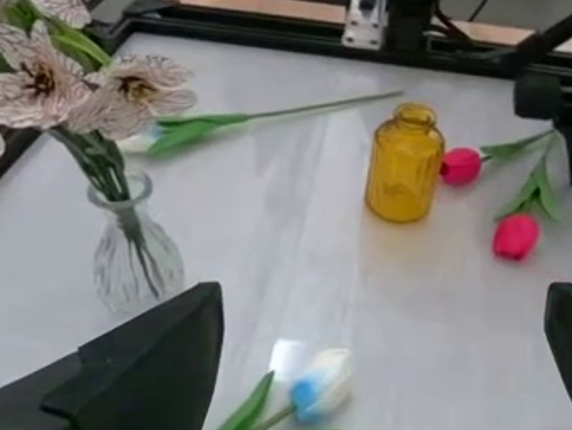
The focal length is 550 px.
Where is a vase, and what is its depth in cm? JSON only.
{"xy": [136, 257], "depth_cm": 35.4}
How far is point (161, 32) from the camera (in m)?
0.73
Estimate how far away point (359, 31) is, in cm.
73.9
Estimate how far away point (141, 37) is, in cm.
71.4
